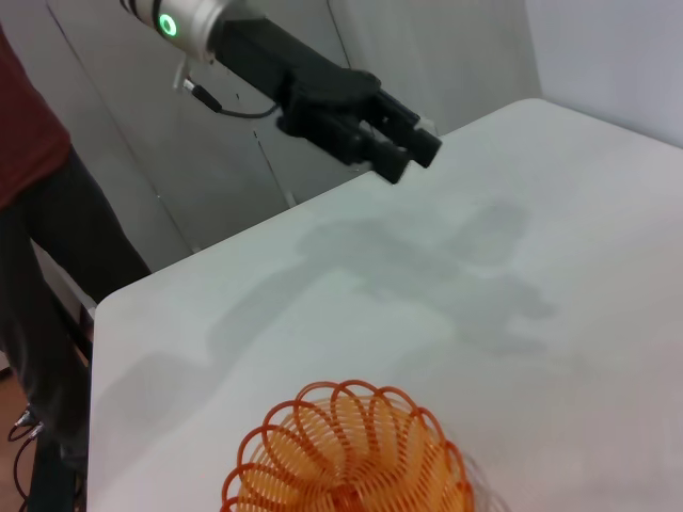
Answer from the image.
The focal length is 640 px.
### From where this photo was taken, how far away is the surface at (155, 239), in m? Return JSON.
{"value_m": 2.167}

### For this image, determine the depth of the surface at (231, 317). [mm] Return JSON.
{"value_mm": 647}

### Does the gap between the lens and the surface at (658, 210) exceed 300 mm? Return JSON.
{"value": true}

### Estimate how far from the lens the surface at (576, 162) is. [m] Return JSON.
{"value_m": 0.685}

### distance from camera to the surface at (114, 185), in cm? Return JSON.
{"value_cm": 204.4}

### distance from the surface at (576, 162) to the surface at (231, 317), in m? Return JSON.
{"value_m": 0.394}

